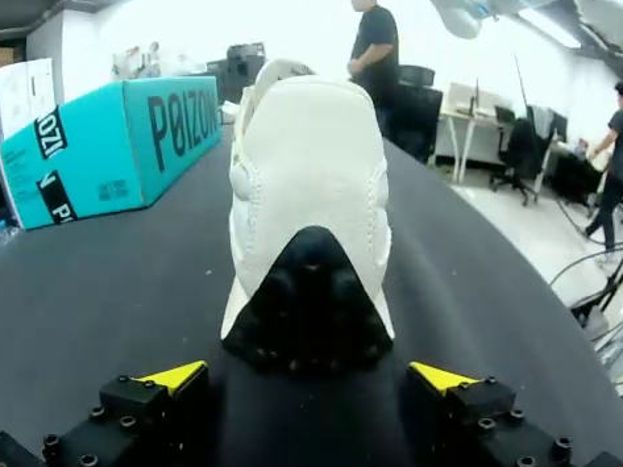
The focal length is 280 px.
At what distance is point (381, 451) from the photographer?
0.086 meters

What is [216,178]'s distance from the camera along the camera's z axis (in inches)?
14.44

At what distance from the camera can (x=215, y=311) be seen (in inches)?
6.23

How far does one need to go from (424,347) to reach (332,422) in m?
0.066

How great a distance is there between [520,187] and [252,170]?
134.31 inches

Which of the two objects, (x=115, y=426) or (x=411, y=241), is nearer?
(x=115, y=426)

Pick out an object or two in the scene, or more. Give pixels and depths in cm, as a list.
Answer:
- shoe [310,201]: 10.6 cm

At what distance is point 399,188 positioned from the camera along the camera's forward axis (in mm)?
333

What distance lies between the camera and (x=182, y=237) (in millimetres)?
233

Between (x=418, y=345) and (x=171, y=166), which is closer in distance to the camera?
(x=418, y=345)

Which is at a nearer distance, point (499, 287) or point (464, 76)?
point (499, 287)

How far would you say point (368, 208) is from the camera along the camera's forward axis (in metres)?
0.107

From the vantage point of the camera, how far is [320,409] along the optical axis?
0.346ft

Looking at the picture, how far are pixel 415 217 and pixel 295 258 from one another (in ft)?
0.658

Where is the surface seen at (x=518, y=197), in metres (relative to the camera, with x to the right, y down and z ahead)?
(2.359, -0.472, 2.534)

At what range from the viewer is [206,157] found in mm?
481

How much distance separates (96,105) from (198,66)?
8.966 ft

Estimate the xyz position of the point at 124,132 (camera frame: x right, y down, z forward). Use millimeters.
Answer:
(-202, -116, 239)
